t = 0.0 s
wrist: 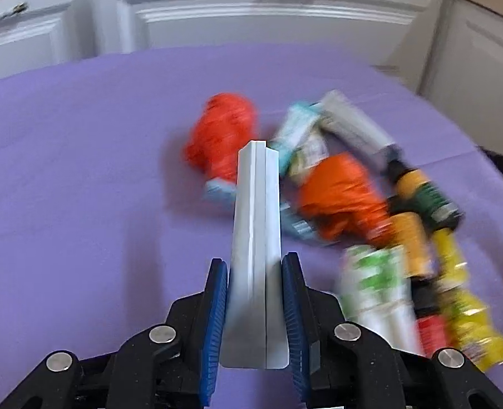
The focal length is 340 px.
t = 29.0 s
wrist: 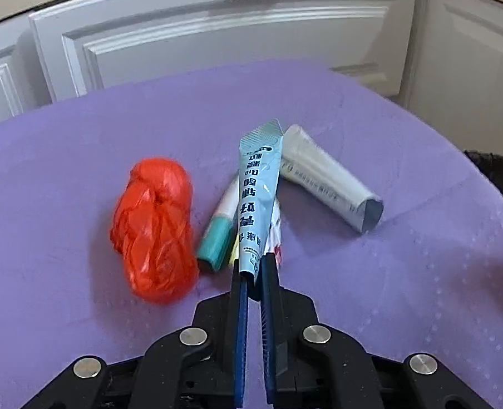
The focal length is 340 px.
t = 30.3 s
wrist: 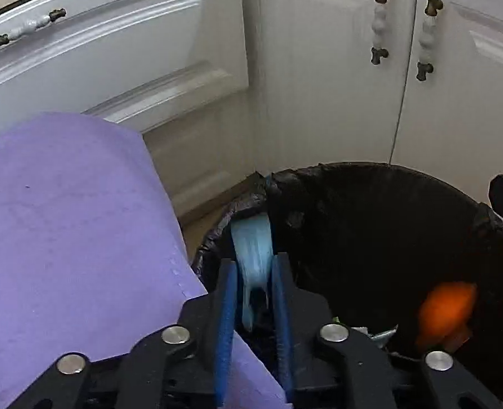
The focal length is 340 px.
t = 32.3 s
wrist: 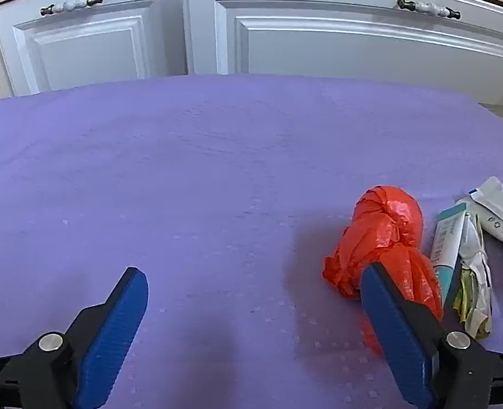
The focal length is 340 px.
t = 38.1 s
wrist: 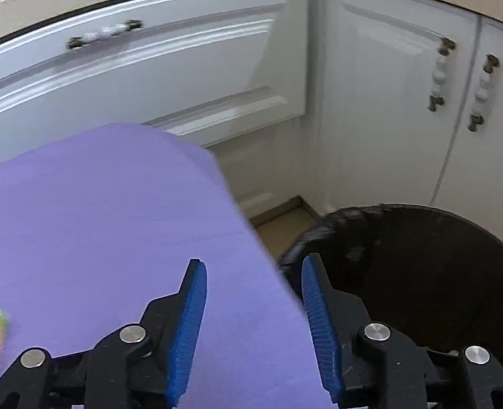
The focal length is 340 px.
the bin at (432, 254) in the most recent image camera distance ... 33.6 centimetres
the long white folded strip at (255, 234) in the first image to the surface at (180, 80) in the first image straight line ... 27.9 centimetres
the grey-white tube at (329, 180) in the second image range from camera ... 20.0 centimetres
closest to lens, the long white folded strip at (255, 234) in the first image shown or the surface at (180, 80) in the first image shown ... The long white folded strip at (255, 234) in the first image shown
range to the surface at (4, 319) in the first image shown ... 14.8 centimetres
